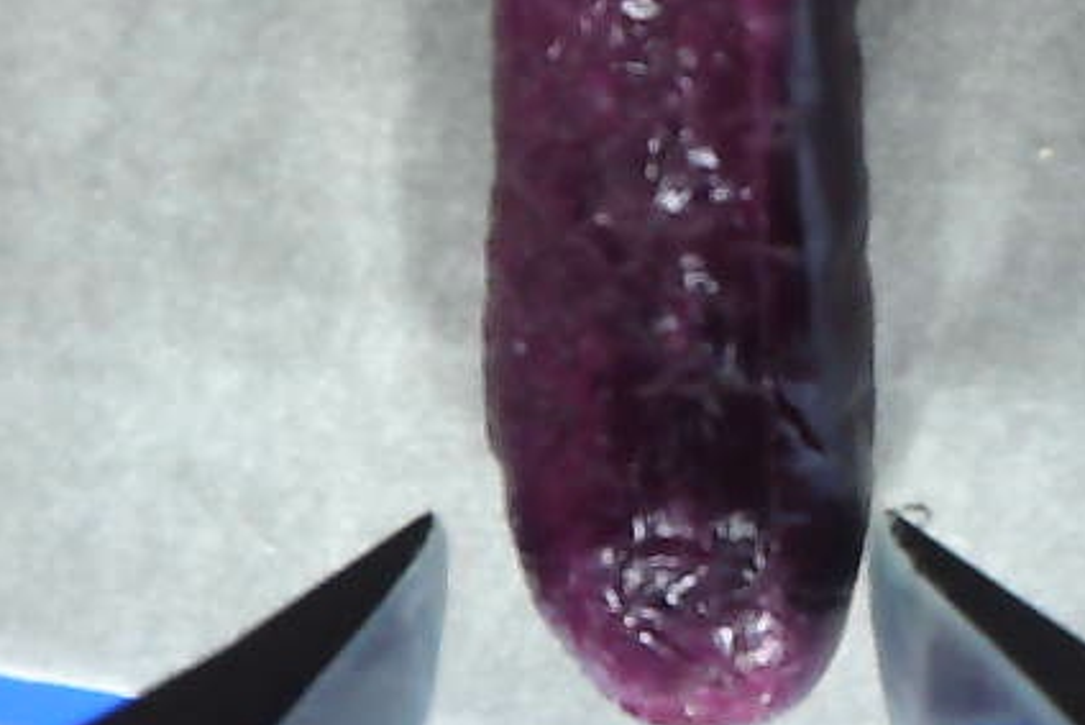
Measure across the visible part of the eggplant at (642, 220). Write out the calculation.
Physical span ≈ 3.9 cm
Endpoints: (490, 220), (863, 220)
Span in the image = 863 − 490 = 373 px
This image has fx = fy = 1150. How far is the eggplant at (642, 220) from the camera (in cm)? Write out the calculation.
Distance from the camera = focal length × physical span / span in the image = 1150 × 3.9 / 373 = 12.0 cm
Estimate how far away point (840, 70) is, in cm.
11.7
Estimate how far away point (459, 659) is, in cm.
17.6
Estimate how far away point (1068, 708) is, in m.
0.089
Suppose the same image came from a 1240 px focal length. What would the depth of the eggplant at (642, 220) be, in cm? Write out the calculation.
Distance from the camera = focal length × physical span / span in the image = 1240 × 3.9 / 373 = 13.0 cm
